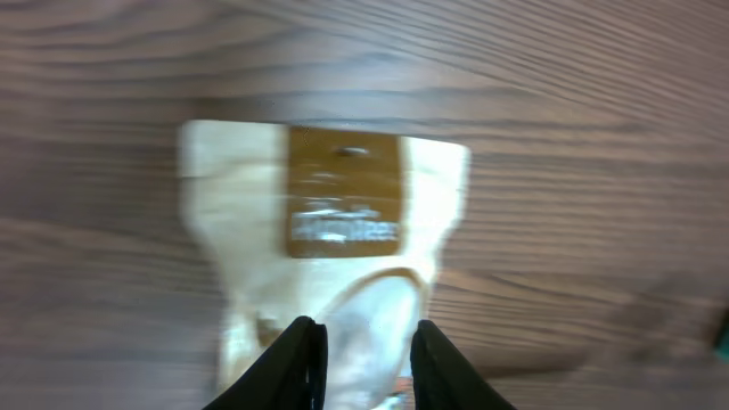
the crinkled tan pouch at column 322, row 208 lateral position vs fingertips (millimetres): 21 to the left
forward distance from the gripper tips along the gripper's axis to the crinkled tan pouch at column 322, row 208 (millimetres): 95
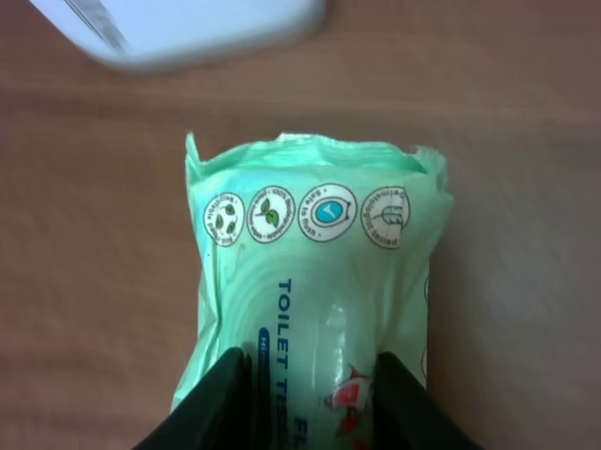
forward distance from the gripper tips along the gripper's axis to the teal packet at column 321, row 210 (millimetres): 9
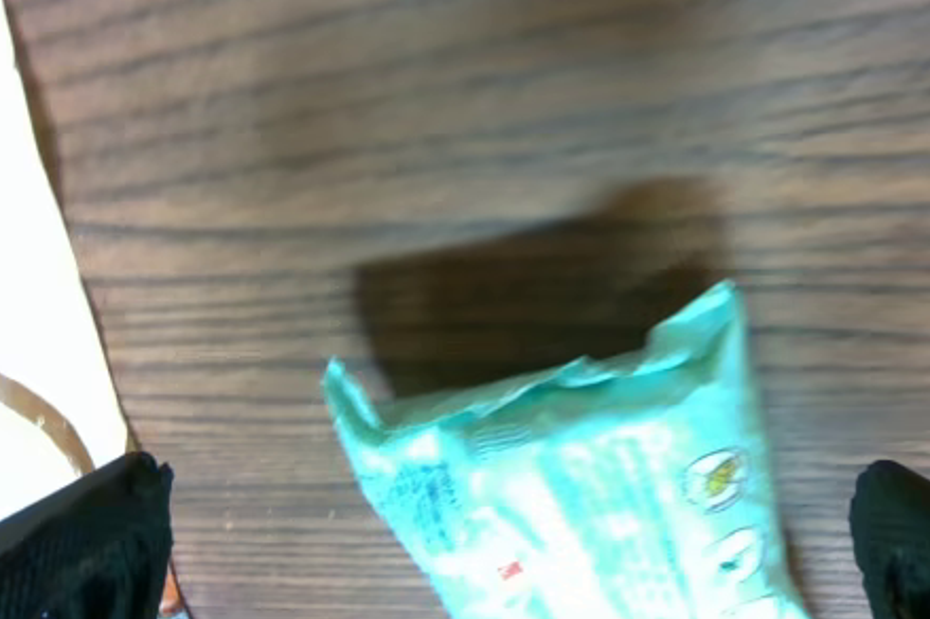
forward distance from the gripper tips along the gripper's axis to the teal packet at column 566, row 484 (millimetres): 14
